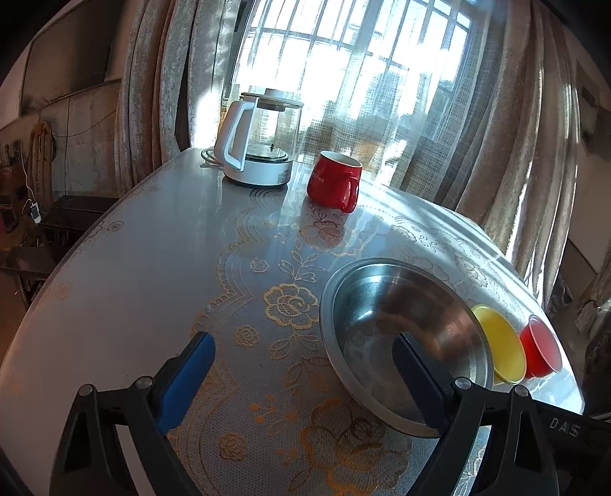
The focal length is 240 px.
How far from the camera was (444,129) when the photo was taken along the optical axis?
2.395 ft

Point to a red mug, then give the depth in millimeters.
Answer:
(335, 182), 365 millimeters

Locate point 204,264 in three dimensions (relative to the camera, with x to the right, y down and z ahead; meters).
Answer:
(-0.105, -0.001, 0.235)

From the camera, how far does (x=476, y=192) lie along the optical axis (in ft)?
2.43

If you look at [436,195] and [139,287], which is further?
[436,195]

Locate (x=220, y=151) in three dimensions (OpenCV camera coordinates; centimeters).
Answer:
(-12.4, -17.1, 30.6)

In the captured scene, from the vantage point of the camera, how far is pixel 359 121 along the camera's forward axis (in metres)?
0.74

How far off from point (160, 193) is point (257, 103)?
21.3cm

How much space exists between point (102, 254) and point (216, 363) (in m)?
0.20

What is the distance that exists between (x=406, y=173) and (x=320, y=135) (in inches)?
15.64

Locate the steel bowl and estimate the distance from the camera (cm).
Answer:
[377,347], 20.9 cm

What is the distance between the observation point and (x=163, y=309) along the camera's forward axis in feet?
0.59

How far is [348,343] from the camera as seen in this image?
0.675 feet

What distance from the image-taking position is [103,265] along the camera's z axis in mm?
191

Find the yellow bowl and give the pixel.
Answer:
(500, 347)

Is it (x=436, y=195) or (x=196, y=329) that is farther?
(x=436, y=195)

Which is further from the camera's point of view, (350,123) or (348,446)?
(350,123)

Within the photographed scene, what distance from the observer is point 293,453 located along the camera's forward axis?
12.3 cm

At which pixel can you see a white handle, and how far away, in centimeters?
(225, 137), 29.7 centimeters

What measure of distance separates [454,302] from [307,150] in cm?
82.0

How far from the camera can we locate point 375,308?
9.10 inches
